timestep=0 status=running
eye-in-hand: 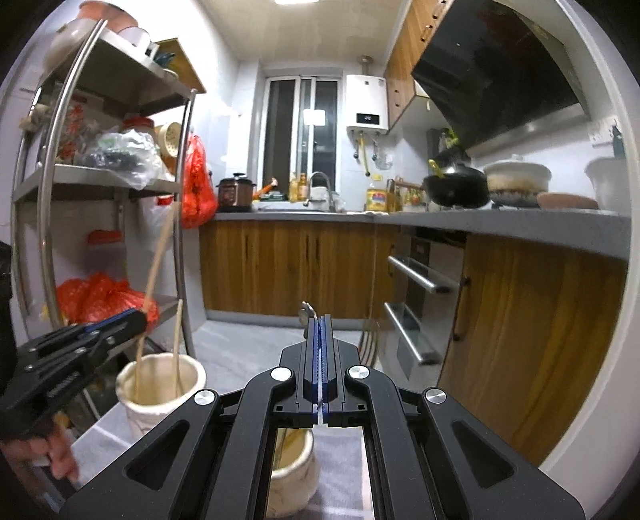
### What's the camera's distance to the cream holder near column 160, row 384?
6.9 inches

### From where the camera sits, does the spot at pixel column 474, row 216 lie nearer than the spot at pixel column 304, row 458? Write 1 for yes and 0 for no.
0

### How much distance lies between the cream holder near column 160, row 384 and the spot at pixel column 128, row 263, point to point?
39.8 inches

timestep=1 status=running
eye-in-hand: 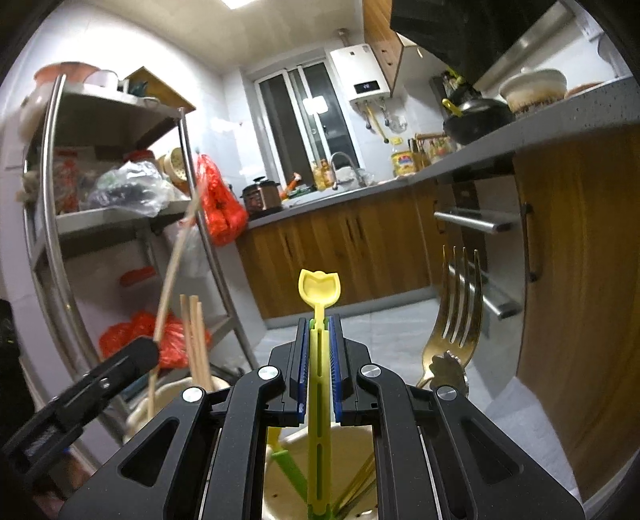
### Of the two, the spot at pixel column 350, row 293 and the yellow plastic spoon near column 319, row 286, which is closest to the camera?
The yellow plastic spoon near column 319, row 286

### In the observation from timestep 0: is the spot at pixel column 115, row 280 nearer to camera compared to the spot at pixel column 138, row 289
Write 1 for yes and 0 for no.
1

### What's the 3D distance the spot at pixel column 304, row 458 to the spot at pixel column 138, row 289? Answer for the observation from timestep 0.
47.1 inches

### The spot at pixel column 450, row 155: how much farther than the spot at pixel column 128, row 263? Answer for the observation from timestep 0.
19.0 inches

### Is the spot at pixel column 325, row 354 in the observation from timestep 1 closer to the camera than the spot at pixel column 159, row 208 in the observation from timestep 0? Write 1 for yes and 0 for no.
1

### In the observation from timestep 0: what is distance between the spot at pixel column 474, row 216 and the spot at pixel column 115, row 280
42.4 inches

